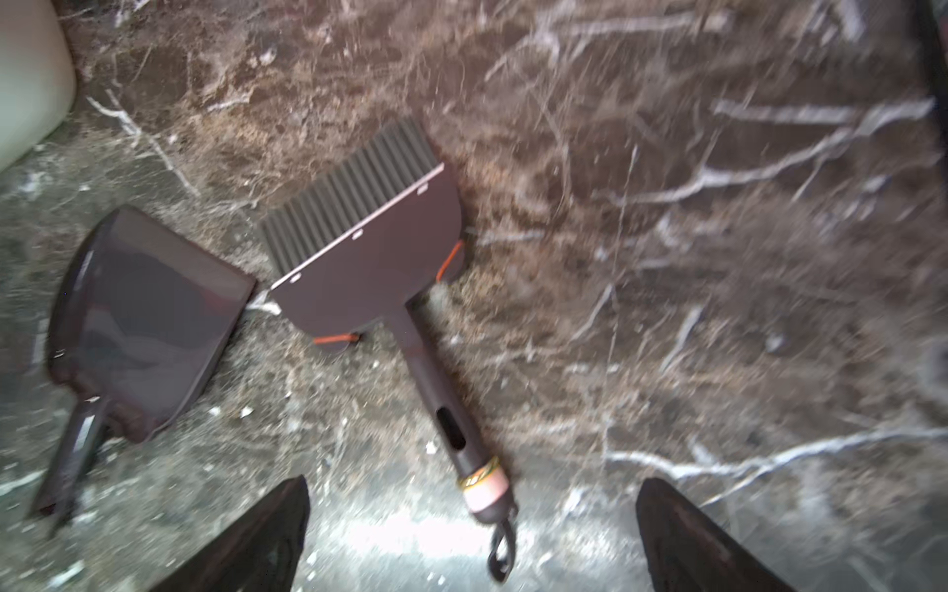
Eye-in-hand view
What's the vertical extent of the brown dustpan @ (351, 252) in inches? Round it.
Approx. 1 inch
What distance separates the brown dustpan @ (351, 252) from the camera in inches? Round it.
Approx. 10 inches
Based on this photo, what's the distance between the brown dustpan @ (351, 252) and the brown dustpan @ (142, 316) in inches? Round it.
Approx. 8 inches
